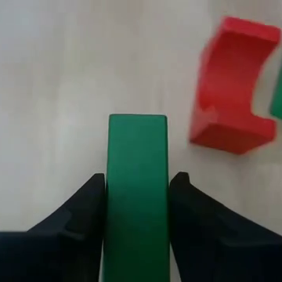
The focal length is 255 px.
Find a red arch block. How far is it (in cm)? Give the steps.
Position in the image: (235, 86)
Opposite edges: (229, 152), (251, 21)
Size in the image = √((251 − 229)² + (152 − 21)²) = 133 px
Actual size ≈ 6.7 cm
Depth = focal length × actual size / size in the image = 255 × 6.7 / 133 = 12.8 cm
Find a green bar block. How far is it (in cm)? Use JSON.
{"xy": [137, 149], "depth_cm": 9.6}
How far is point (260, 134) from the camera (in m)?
0.111
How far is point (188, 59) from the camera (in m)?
0.155
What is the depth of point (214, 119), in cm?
11.3
